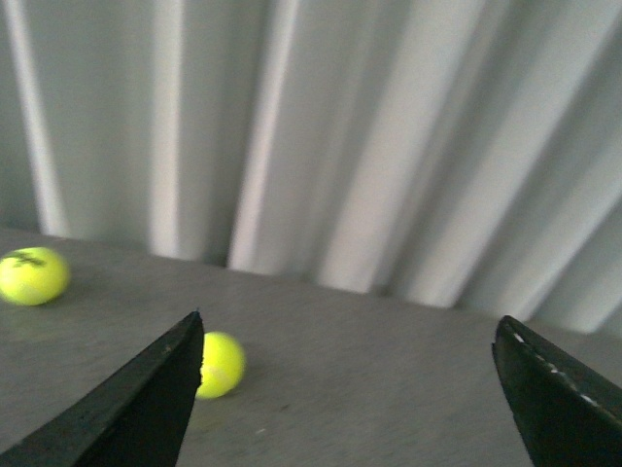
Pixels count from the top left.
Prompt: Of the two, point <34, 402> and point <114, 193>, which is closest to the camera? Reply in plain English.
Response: Of point <114, 193> and point <34, 402>, the one nearer the lens is point <34, 402>.

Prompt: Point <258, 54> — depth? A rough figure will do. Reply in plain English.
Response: The range from the camera to point <258, 54> is 0.47 metres.

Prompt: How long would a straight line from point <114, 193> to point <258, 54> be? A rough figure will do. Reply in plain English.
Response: The straight-line distance between point <114, 193> and point <258, 54> is 0.30 metres.

